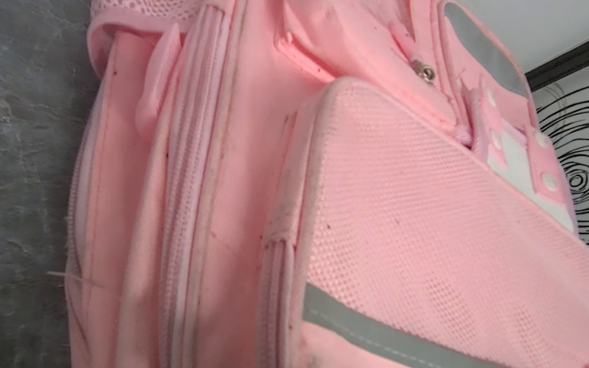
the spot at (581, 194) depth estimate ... 76.1 centimeters
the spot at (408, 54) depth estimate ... 22.2 centimeters
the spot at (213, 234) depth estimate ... 9.5 centimeters
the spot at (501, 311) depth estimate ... 16.2 centimeters
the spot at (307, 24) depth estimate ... 15.7 centimeters
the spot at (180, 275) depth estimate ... 8.7 centimeters
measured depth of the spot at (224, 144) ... 10.9 centimeters
